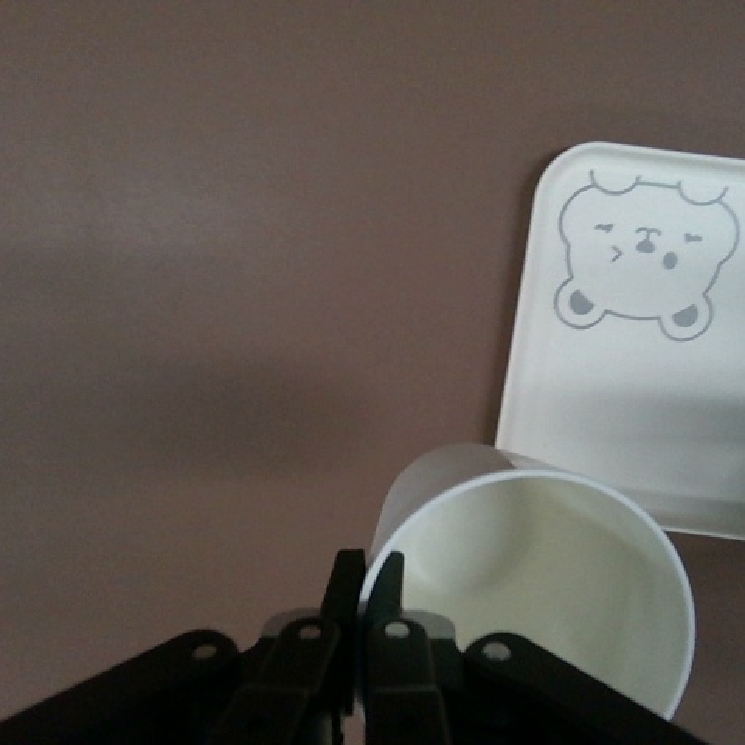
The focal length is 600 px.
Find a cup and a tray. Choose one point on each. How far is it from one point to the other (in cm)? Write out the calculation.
Cup: at (522, 547), depth ≈ 21.4 cm
Tray: at (705, 342), depth ≈ 35.6 cm
Gap in the image plane ≈ 15.9 cm
Depth gap = 35.6 - 21.4 = 14.2 cm
Total distance = √(gap in the image plane² + depth gap²) = √(15.9² + 14.2²) = 21.3 cm
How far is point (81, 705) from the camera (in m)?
0.097
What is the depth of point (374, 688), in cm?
9.7
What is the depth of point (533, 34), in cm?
32.8
